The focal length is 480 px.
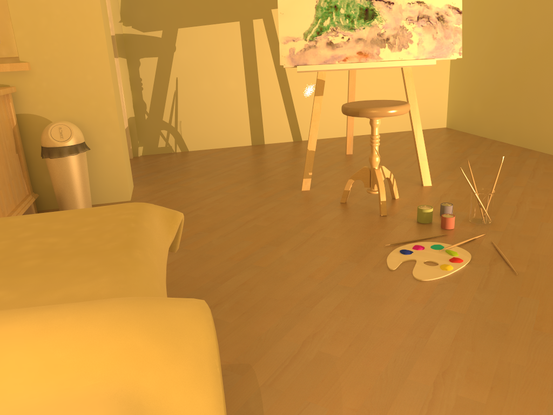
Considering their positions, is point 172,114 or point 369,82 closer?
point 172,114

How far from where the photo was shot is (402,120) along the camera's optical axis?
4707 millimetres

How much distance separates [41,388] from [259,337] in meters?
0.90

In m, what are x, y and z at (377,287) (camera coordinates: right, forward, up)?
(0.37, 1.75, -0.29)

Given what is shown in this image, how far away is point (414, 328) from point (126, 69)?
11.1 feet

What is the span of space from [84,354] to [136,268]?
0.35 metres

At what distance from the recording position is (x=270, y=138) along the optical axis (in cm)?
447

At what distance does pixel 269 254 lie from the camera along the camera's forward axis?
81.6 inches

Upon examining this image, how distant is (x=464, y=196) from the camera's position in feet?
8.84

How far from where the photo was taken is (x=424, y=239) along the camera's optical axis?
2.15 meters

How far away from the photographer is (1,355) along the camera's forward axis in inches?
26.0

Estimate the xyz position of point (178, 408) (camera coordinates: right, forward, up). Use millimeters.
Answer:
(-134, 656, -275)

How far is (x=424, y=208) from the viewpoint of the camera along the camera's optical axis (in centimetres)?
234

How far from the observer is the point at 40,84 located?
265cm

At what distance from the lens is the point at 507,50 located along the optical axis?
3.85m

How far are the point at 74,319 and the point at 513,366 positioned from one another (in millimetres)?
1141

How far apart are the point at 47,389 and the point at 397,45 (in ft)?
8.64

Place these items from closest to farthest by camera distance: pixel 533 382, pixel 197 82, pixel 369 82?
pixel 533 382
pixel 197 82
pixel 369 82

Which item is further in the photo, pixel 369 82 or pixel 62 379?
pixel 369 82

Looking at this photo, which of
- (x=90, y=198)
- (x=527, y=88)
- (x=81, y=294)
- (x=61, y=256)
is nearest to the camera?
(x=81, y=294)

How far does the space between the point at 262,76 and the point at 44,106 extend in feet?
6.81

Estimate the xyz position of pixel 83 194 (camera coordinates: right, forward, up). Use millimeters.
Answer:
(-1058, 2632, 70)

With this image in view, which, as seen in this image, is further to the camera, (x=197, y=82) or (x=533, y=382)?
(x=197, y=82)
